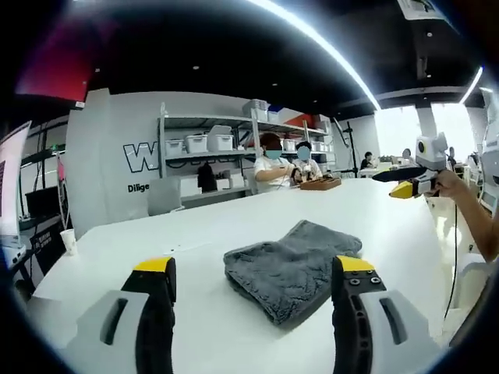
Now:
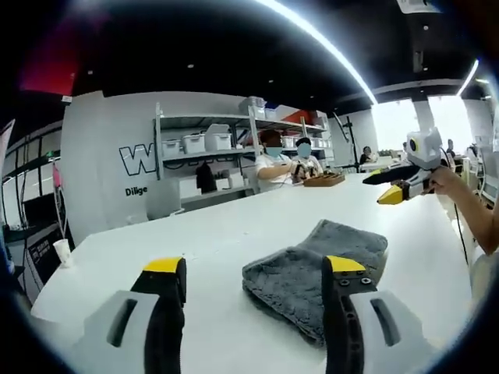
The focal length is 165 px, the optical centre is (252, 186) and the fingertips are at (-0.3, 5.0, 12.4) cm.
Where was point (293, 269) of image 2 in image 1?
[266, 259]
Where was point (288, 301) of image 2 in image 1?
[255, 283]
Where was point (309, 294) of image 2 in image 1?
[275, 278]
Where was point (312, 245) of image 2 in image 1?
[288, 241]
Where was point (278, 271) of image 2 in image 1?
[253, 259]
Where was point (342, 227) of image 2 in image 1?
[319, 228]
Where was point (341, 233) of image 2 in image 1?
[317, 233]
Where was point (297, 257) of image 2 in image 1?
[272, 249]
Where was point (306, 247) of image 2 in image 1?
[283, 242]
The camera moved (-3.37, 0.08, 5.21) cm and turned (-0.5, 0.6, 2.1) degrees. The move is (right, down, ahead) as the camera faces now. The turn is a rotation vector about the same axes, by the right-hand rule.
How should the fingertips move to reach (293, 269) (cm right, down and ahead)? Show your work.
Match in image 1: (266, 259)
Lens distortion: too large to triangulate
Depth ≈ 21.2 cm
Right of the camera ≈ 6.0 cm
Down from the camera ≈ 12.0 cm
From the fingertips = (right, down, depth) - fingertips = (6.0, 12.0, 21.2) - (-0.3, 5.0, 12.4) = (6.3, 7.0, 8.8) cm
Between the fingers? no
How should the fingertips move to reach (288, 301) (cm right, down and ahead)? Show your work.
Match in image 1: (255, 283)
Lens distortion: too large to triangulate
Depth ≈ 15.1 cm
Right of the camera ≈ 4.1 cm
Down from the camera ≈ 13.1 cm
From the fingertips = (right, down, depth) - fingertips = (4.1, 13.1, 15.1) - (-0.3, 5.0, 12.4) = (4.4, 8.1, 2.7) cm
Between the fingers? no
